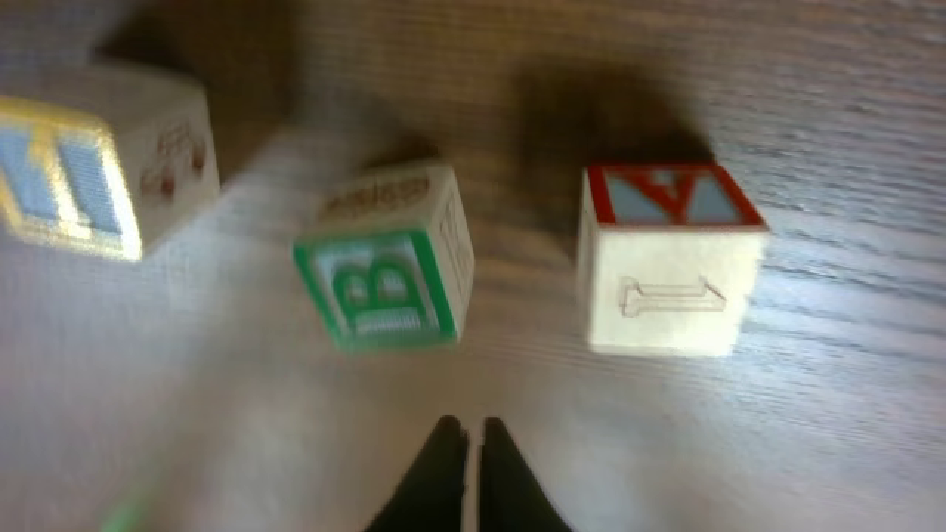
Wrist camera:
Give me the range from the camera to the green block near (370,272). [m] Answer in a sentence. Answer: Along the camera's viewing axis, the green block near (370,272) is 0.098 m out.
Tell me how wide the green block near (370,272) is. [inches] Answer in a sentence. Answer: To grasp the green block near (370,272), the gripper must open about 1.1 in.
